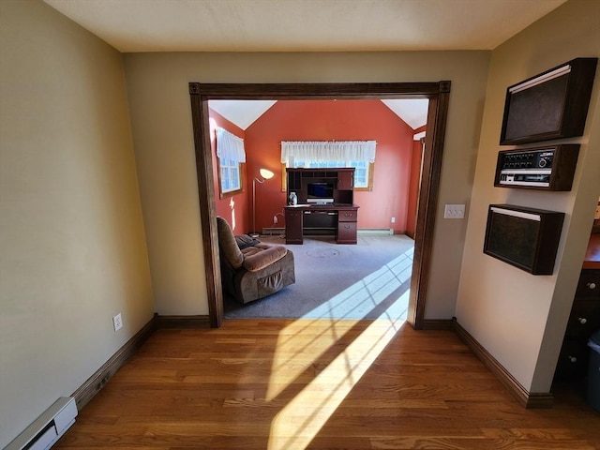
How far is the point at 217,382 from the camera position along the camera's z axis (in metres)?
1.70

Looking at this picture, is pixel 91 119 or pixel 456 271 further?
pixel 456 271

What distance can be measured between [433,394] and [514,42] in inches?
91.7

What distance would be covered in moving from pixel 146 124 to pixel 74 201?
0.80 m

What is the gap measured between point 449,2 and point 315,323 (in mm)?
2439

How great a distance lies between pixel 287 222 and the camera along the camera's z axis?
5.10 m

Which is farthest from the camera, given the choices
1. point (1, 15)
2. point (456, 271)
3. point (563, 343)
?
point (456, 271)

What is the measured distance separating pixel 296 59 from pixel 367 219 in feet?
15.0

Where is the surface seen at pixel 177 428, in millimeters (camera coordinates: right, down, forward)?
(-680, 1134, 1380)

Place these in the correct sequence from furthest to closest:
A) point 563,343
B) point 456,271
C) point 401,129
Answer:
1. point 401,129
2. point 456,271
3. point 563,343

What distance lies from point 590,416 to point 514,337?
50cm

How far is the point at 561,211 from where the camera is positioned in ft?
4.29

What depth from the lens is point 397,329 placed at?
2.27m

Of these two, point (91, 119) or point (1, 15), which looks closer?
point (1, 15)

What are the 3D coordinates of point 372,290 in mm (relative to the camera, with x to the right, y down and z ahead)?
(892, 800, 3047)

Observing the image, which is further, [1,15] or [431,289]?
[431,289]

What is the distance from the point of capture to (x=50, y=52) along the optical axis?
132 cm

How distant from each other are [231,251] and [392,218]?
4.49 metres

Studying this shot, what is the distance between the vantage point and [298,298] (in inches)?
112

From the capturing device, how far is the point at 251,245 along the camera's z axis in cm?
329

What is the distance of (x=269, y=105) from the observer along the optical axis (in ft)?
17.5

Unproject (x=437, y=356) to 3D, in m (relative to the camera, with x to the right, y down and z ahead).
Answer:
(1.07, 1.03, 1.93)

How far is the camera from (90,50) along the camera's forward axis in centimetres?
156
